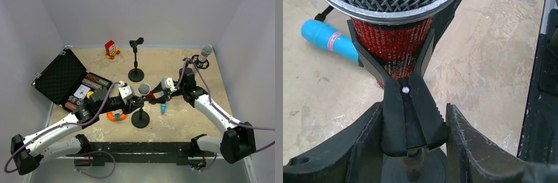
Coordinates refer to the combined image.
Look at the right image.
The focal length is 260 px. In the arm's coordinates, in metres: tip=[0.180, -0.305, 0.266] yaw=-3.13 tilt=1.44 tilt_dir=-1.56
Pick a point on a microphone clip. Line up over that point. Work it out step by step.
Microphone clip: at (414, 112)
Going straight down, the gripper lands at: (415, 109)
Offset right in the image ≈ 0.001 m
Offset up in the image ≈ -0.009 m
Image right, in the arm's axes = (cos(yaw), sin(yaw)) = (cos(-3.13), sin(-3.13)) = (-1.000, -0.012)
Image up, in the arm's axes = (-sin(yaw), cos(yaw)) = (0.012, -1.000)
Move = offset right * image right + offset up * image up = 0.001 * (-1.000, -0.012) + (-0.009) * (0.012, -1.000) = (-0.001, 0.009) m
Goal = tip + move = (0.180, -0.305) + (-0.001, 0.009) = (0.179, -0.296) m
Length of the move = sqrt((-0.001)^2 + 0.009^2) = 0.009 m
Lined up already (within 0.02 m)? 0.009 < 0.02, so yes
